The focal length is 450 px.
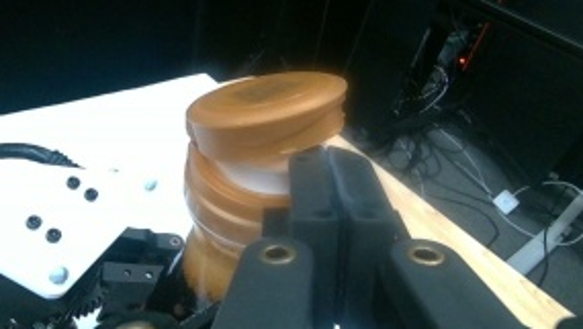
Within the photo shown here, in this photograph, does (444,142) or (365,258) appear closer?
(365,258)

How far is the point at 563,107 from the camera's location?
4.918 feet

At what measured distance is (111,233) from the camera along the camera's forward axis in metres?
0.136

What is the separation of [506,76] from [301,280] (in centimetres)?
187.1

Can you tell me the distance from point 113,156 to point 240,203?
0.369m

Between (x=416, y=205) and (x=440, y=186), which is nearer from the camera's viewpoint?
(x=416, y=205)

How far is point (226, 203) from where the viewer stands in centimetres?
11.2

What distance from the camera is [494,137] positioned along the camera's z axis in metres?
1.797

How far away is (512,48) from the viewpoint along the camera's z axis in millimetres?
1669

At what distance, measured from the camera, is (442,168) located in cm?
180.8

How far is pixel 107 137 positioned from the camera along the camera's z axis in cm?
46.0

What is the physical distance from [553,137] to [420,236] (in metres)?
1.341

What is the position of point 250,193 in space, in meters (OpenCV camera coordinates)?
(-0.010, 0.007, 0.110)

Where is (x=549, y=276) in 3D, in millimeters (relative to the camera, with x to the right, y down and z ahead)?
(855, 374, 1465)

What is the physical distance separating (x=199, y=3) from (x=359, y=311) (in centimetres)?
127.4

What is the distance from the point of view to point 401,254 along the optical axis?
0.072 metres

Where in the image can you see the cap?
[266,115]

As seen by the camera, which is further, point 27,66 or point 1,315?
point 27,66
